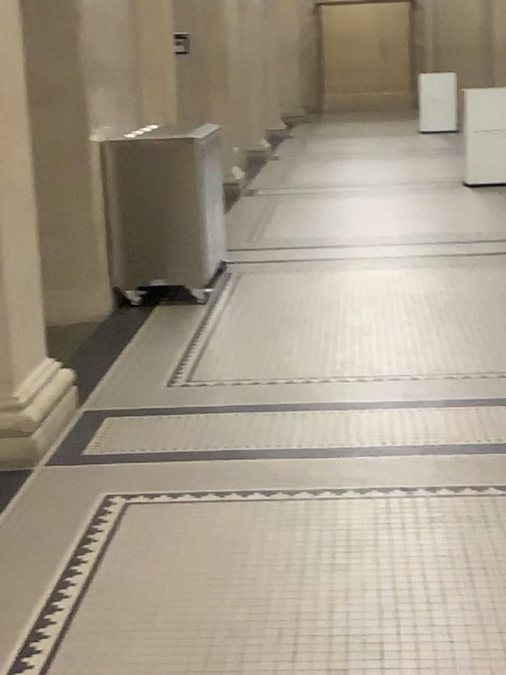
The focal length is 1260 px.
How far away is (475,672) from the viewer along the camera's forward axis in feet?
9.92

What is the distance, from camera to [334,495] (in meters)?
4.26

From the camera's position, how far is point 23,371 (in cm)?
500

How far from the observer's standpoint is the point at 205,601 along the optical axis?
349 centimetres

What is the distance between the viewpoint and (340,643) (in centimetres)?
321
